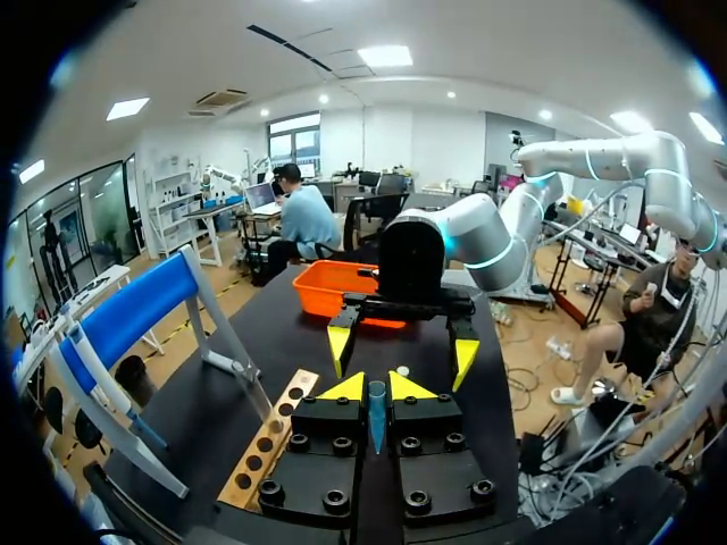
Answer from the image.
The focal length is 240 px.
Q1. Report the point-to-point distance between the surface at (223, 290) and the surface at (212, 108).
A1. Around 3.43 m

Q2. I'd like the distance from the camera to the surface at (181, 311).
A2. Around 1.79 m

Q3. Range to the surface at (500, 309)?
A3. Around 1.84 m

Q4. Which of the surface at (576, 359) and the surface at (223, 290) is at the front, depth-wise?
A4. The surface at (576, 359)

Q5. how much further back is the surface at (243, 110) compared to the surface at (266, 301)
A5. Around 2.60 m

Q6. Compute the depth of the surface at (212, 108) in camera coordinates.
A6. Around 2.64 m

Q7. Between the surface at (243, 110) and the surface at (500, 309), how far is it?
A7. Around 5.28 m

